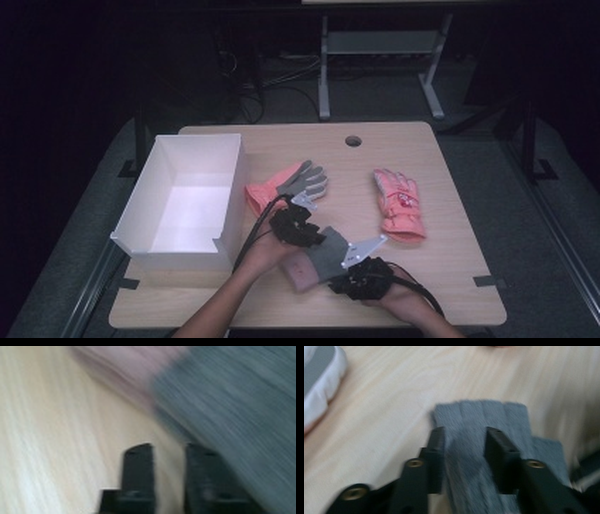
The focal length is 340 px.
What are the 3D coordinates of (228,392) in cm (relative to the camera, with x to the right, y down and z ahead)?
(3.2, -1.4, 13.3)

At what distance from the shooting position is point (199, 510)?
0.07 m

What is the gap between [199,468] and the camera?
0.08 metres

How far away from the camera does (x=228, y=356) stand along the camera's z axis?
0.14m

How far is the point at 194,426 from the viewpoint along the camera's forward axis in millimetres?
116

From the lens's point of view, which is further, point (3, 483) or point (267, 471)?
point (3, 483)

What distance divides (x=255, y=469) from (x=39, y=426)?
0.302 ft

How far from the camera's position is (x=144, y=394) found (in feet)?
0.46

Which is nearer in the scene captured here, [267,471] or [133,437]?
[267,471]

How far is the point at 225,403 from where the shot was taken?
0.12m

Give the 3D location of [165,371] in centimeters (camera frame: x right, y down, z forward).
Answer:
(0.7, -2.4, 13.7)

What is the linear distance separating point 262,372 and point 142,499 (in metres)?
0.09

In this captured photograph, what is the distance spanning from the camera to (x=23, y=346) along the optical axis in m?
0.17

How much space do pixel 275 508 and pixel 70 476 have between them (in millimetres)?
77

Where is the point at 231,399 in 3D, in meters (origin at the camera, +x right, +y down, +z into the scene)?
(0.031, -0.011, 0.128)

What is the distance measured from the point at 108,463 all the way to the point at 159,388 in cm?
3.6

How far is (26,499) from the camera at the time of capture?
0.13 metres

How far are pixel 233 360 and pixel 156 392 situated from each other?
0.04 metres

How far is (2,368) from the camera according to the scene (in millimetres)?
161

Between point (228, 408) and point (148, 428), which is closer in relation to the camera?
point (228, 408)

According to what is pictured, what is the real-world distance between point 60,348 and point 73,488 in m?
0.07
